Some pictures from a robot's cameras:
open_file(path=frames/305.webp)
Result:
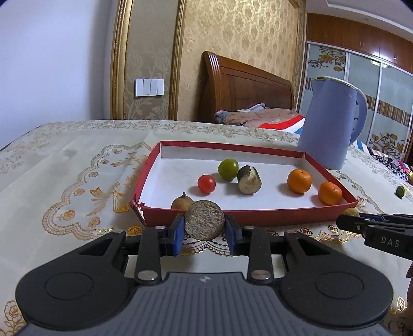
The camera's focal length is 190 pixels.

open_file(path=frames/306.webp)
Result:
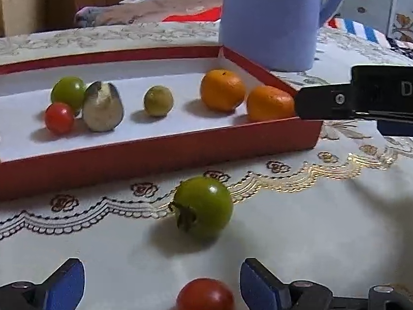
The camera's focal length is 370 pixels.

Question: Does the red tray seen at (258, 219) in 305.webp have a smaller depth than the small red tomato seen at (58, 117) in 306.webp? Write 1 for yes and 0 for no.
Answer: 1

